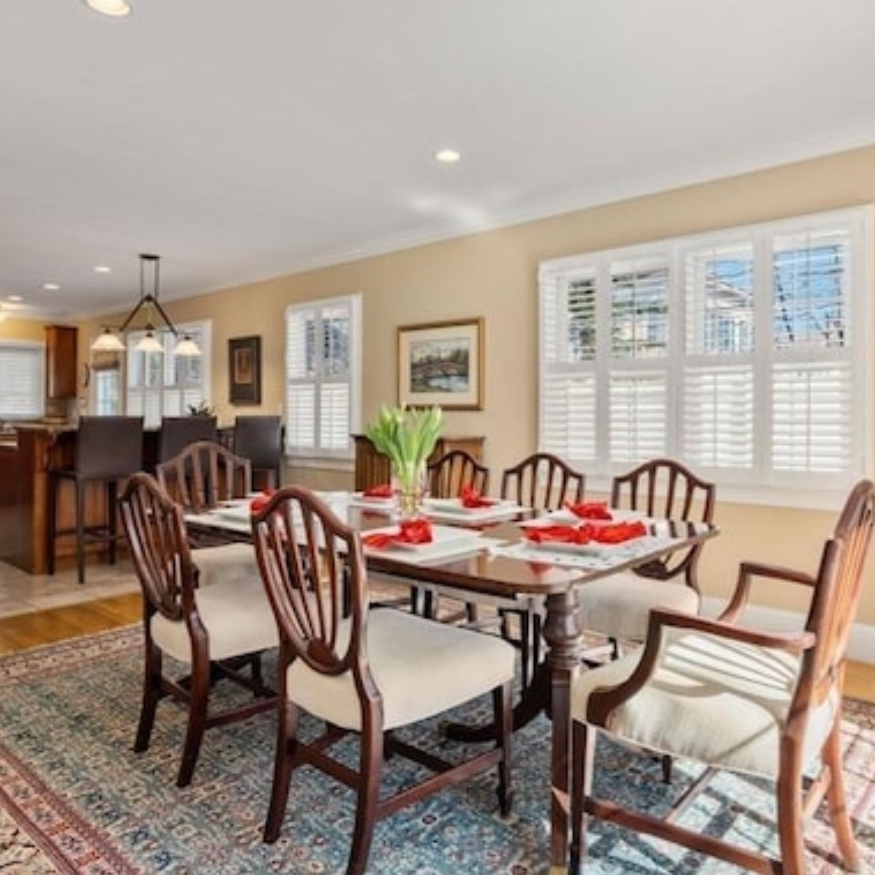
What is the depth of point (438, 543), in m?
2.244
